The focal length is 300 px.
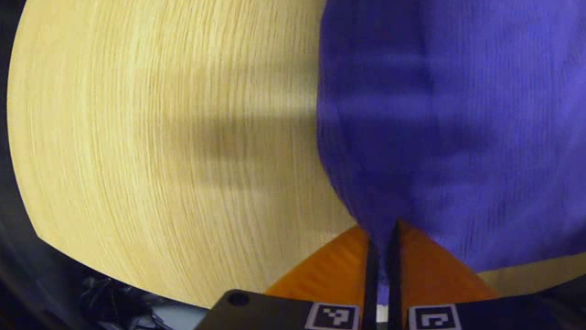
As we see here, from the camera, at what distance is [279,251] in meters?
0.180

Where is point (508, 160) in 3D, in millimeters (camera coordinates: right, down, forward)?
(118, 2, 131)

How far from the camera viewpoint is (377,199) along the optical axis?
0.492 feet

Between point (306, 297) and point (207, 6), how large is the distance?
0.570ft

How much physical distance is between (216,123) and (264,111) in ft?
0.103

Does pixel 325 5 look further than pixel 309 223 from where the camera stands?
No

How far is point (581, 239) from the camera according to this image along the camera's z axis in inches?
5.16

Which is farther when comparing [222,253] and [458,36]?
[222,253]

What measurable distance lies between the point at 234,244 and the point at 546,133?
0.210m

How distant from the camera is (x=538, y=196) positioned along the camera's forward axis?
131 mm

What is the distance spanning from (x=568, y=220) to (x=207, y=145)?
241 millimetres

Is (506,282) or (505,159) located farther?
(506,282)

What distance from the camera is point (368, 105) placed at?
14.3cm

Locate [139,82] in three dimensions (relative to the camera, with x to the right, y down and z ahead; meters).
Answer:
(-0.109, -0.054, 0.173)

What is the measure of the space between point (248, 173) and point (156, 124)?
7.2cm

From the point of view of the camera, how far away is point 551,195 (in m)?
0.129

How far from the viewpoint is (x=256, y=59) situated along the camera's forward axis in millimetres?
151

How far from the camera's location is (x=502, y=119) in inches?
4.93

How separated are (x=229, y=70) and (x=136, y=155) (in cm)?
9.9

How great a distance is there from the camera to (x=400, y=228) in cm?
12.6

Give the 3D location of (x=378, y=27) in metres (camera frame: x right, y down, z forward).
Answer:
(0.042, -0.082, 0.133)
